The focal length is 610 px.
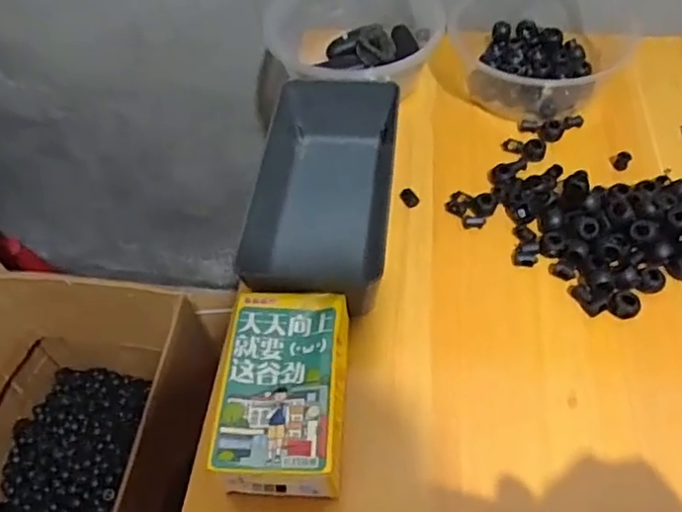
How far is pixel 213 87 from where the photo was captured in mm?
676

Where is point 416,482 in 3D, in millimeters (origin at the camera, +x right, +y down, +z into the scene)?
(41, 124, 332)

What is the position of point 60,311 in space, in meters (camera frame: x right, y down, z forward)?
(-0.385, 0.077, 0.835)

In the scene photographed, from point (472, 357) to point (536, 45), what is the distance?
0.305 m

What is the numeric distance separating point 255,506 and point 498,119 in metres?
0.349

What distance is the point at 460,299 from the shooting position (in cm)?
39.8

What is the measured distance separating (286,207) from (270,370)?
0.553 ft

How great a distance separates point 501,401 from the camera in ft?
1.171

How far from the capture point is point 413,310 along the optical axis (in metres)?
0.394

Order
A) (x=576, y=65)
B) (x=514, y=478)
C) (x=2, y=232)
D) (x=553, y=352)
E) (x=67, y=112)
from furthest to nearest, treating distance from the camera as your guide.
(x=2, y=232), (x=67, y=112), (x=576, y=65), (x=553, y=352), (x=514, y=478)

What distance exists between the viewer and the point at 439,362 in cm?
37.3

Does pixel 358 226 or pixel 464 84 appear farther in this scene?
pixel 464 84

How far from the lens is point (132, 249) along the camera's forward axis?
3.227 ft

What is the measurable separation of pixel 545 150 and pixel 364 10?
21.5cm

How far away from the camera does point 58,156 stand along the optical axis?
837mm

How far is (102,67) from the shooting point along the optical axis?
700 mm

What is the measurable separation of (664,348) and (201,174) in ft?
2.000

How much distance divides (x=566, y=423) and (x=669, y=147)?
0.817ft

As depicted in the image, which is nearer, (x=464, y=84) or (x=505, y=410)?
(x=505, y=410)

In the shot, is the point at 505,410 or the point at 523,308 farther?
the point at 523,308

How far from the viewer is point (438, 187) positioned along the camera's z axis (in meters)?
0.458

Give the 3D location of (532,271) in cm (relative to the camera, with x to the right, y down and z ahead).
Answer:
(12.8, 1.0, 40.7)

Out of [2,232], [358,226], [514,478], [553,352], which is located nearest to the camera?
[514,478]
